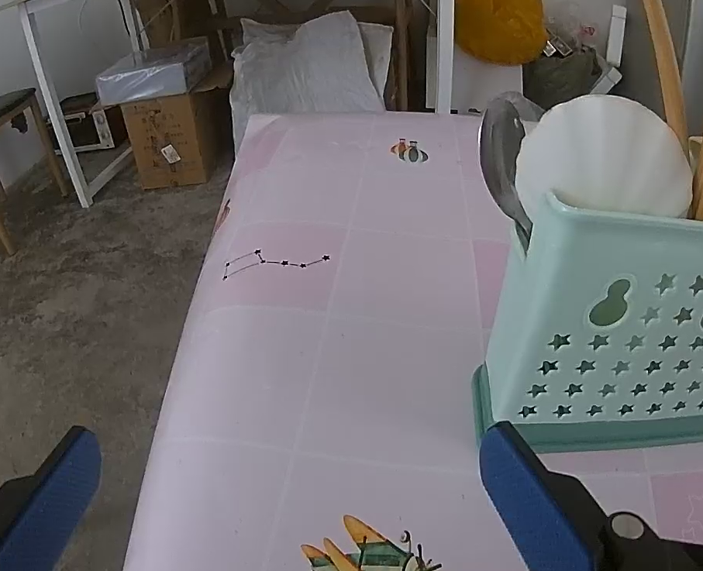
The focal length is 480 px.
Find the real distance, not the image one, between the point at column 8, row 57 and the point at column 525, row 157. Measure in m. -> Around 2.01 m.
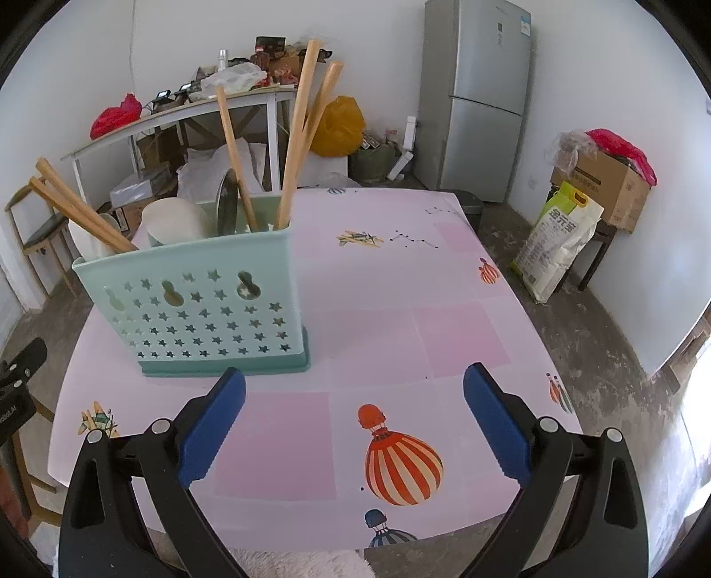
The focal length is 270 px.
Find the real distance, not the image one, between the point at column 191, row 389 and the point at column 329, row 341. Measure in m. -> Around 0.15 m.
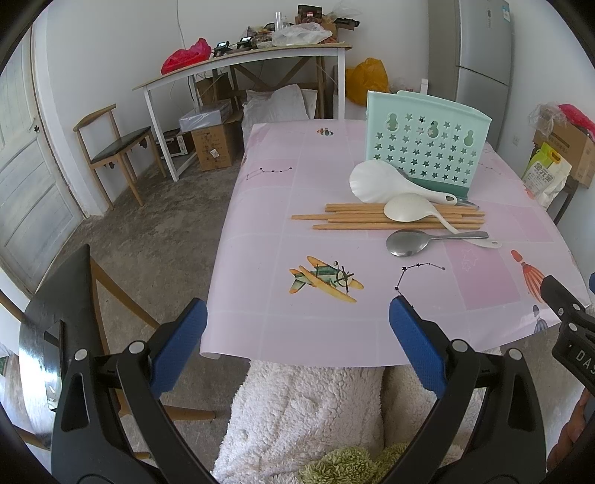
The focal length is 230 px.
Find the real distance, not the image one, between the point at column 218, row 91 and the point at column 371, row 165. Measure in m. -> Around 1.87 m.
